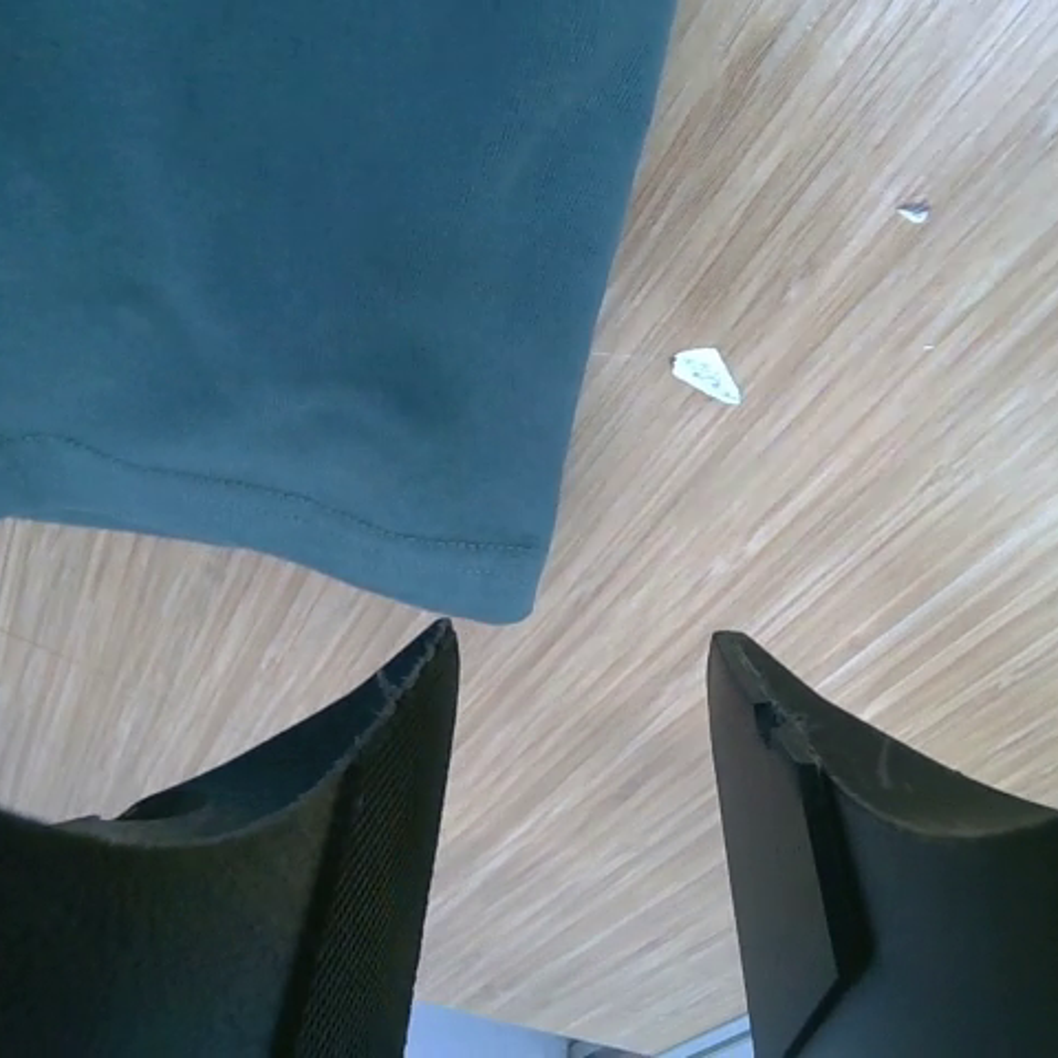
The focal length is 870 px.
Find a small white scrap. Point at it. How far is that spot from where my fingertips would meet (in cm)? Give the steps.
Where the fingertips would meet: at (588, 640), depth: about 14.9 cm
Small white scrap: at (710, 375), depth: about 17.0 cm
Ahead = object depth - fingertip depth = 17.0 - 14.9 = 2.1 cm
Right of the fingertips: about 2.4 cm
Down from the fingertips: about -4.9 cm
Distance = sqrt(ahead^2 + right^2 + down^2) = sqrt(2.1^2 + 2.4^2 + (-4.9)^2) = 5.8 cm
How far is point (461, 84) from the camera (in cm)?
13.3
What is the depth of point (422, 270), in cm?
15.4
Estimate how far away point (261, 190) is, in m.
0.145
